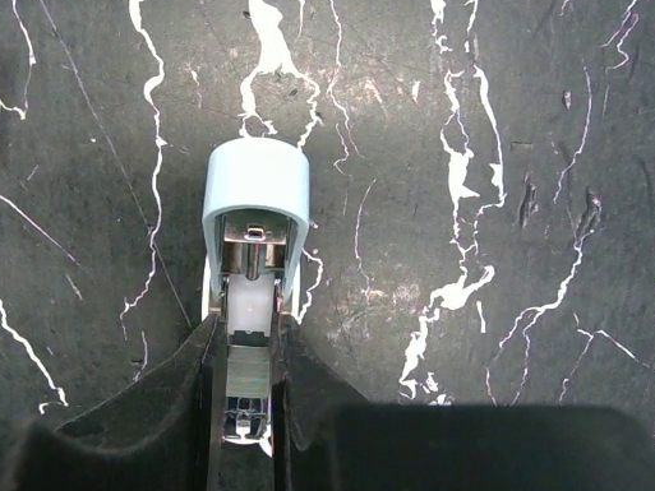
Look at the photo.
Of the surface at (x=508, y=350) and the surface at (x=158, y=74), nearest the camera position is the surface at (x=158, y=74).
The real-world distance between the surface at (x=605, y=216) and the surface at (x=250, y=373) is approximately 13 cm.
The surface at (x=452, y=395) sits 19 cm from the camera.
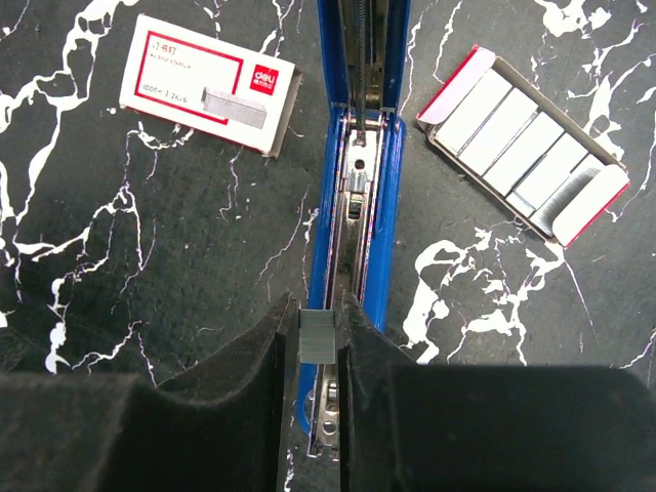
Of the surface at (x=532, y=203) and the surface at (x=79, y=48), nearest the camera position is the surface at (x=532, y=203).
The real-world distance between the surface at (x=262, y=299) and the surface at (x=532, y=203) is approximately 12 cm.
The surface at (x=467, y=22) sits 18 cm from the camera.
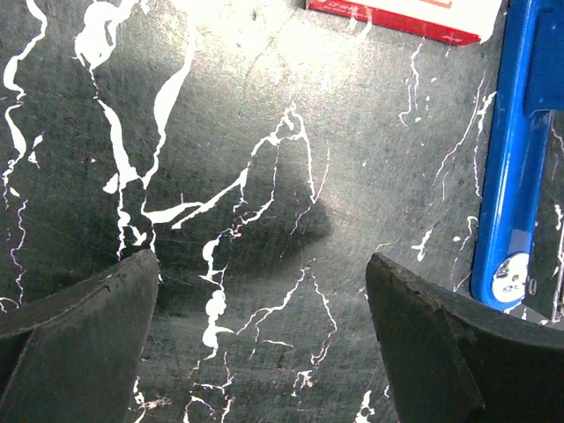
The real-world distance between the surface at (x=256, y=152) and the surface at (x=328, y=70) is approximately 4 cm.
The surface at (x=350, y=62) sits 15 cm from the camera.
